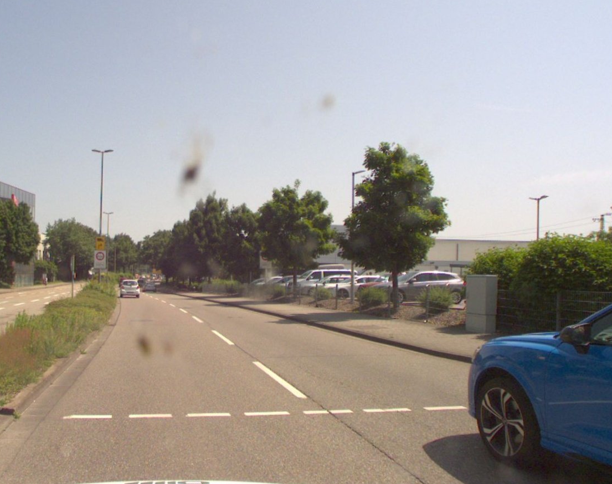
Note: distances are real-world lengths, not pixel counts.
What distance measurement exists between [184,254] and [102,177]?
1171 inches

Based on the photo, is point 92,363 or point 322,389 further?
point 92,363

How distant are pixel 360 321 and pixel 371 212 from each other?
424 centimetres

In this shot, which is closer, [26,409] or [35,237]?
[26,409]

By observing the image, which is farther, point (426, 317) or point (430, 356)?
point (426, 317)

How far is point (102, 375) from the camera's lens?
800 cm

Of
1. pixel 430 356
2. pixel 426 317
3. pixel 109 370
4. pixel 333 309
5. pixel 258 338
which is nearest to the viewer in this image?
pixel 109 370

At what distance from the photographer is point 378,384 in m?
8.19

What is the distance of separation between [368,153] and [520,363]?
689 inches

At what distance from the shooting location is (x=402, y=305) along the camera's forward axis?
902 inches

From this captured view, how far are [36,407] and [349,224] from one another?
1712 centimetres

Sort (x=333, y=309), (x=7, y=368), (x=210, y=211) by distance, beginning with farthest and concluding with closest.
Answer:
1. (x=210, y=211)
2. (x=333, y=309)
3. (x=7, y=368)

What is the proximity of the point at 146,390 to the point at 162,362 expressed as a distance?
8.34 ft

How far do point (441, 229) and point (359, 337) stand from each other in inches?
299

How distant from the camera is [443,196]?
22.9 metres

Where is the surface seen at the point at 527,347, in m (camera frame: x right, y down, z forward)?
(1.69, 0.85, 4.95)

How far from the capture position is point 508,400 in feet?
16.1

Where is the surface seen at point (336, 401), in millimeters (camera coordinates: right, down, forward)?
(322, 1962, 6946)

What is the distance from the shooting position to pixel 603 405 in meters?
4.02

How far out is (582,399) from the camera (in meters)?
4.18

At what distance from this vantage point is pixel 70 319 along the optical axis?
13066 millimetres

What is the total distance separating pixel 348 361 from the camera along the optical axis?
10.4 metres

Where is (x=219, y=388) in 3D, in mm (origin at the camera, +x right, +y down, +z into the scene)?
(-1218, 2015, 7400)
